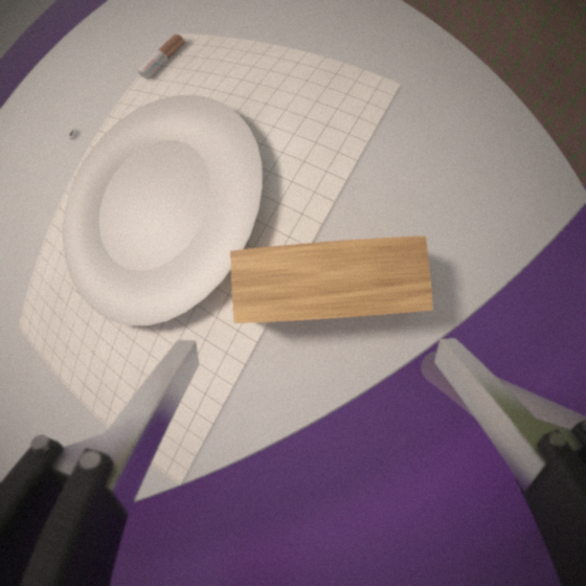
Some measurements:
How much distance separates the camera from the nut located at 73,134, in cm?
25.7 centimetres
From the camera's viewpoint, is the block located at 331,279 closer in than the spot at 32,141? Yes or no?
Yes
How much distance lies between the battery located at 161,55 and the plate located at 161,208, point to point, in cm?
20.0 centimetres
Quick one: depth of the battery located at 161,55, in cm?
23.5 centimetres
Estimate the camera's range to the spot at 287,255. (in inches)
7.2 inches
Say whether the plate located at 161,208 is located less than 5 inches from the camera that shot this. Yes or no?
No
